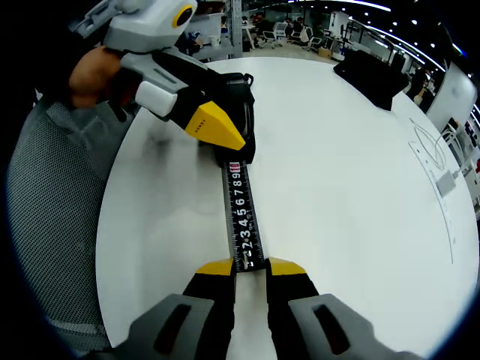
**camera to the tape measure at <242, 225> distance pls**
Depth: 5 in.

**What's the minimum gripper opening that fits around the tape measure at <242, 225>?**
Best guess: 1 in.

